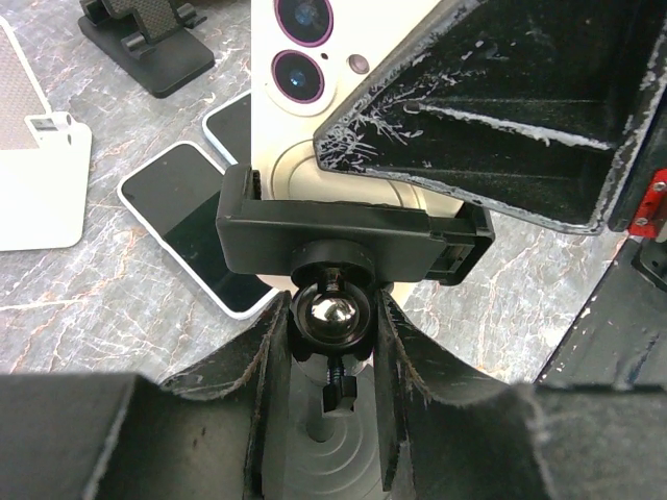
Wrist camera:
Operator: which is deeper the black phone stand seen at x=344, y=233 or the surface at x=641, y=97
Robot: the black phone stand seen at x=344, y=233
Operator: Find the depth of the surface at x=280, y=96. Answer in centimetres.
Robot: Its depth is about 12.0 centimetres.
